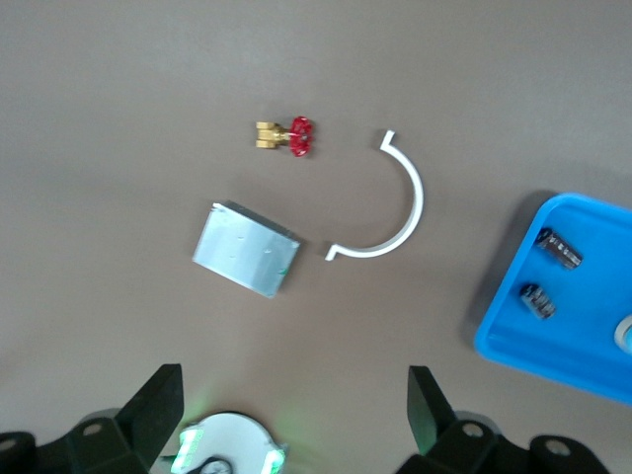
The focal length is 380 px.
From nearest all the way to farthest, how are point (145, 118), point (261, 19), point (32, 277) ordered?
point (261, 19), point (145, 118), point (32, 277)

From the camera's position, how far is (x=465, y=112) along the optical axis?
1.628ft

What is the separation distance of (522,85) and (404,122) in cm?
15.3

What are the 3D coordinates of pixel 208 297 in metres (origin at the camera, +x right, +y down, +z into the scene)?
(-0.178, 0.091, 0.618)

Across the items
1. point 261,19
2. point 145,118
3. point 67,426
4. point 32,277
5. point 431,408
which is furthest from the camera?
point 67,426

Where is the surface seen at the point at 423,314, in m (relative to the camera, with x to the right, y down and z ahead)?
(0.160, 0.113, 0.590)

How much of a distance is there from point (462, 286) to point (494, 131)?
22.4 centimetres

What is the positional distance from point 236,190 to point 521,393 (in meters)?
0.56

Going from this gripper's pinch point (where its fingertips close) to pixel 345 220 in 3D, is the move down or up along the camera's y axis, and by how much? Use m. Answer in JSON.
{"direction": "up", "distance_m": 0.092}

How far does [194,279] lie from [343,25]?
427 mm

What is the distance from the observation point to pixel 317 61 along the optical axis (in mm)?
496

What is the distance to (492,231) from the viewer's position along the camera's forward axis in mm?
541

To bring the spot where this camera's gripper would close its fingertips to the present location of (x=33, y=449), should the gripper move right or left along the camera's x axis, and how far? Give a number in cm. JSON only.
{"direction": "left", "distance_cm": 6.5}

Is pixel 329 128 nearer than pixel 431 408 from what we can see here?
No

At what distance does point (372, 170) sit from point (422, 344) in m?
0.29

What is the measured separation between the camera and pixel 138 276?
0.62m

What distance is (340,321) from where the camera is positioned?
607 millimetres

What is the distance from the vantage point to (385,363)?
24.54 inches

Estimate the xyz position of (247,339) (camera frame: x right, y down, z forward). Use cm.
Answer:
(-11.9, 16.3, 63.4)

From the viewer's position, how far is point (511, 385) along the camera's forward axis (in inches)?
24.14

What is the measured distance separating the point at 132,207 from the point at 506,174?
54.5 cm

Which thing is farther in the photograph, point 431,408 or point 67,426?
point 67,426

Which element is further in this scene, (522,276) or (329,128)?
(522,276)

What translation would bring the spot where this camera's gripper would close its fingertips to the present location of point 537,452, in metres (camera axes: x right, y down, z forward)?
(0.065, -0.010, -0.070)

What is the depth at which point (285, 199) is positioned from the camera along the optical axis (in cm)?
55.7

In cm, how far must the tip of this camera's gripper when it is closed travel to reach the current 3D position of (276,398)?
54.8

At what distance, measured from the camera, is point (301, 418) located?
673 millimetres
